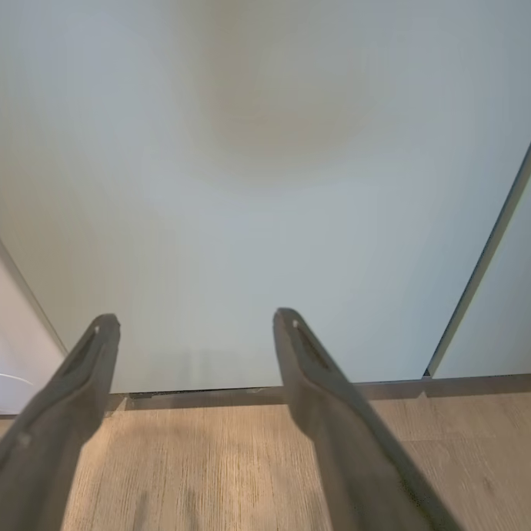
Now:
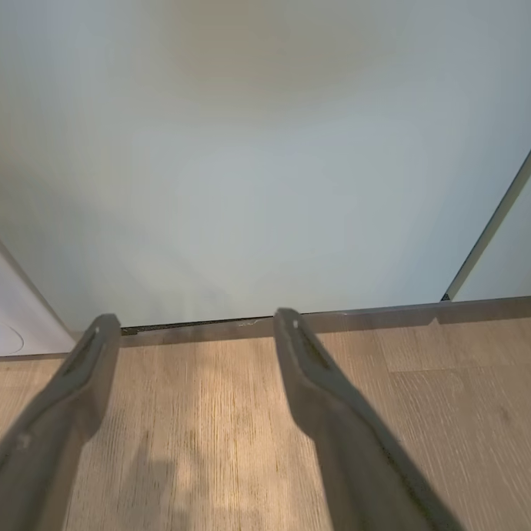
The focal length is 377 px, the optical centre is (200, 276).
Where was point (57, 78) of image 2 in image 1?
[112, 207]
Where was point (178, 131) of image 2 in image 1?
[199, 243]
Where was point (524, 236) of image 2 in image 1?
[486, 324]
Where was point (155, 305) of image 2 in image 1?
[170, 374]
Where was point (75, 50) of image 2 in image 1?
[128, 190]
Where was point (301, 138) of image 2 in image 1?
[293, 249]
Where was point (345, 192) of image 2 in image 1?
[330, 287]
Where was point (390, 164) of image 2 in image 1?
[364, 268]
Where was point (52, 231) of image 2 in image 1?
[92, 310]
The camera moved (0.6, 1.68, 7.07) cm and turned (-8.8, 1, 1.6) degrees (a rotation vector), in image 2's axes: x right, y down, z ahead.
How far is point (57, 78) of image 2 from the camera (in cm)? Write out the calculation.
In image 1: (112, 207)
Lens distortion: small
Corrected for the turn = (112, 207) rotated by (8.8, -1, -1.6) degrees = (98, 147)
Disparity in y = 147 - 78 = 69 px
Pixels from centre = 147 - 276 = -129 px
Depth = (focal length * move down - pixels from centre * move ahead) / disparity = (377 * 1.68 - (-129) * 7.07) / 69 = (633.36 - (-912.03)) / 69 = 1545.39 / 69 = 22.4 cm
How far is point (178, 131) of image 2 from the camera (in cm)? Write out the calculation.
In image 1: (199, 243)
Lens distortion: small
Corrected for the turn = (199, 243) rotated by (8.8, -1, -1.6) degrees = (191, 184)
Disparity in y = 184 - 131 = 53 px
Pixels from centre = 184 - 276 = -92 px
Depth = (focal length * move down - pixels from centre * move ahead) / disparity = (377 * 1.68 - (-92) * 7.07) / 53 = (633.36 - (-650.44)) / 53 = 1283.8 / 53 = 24.2 cm
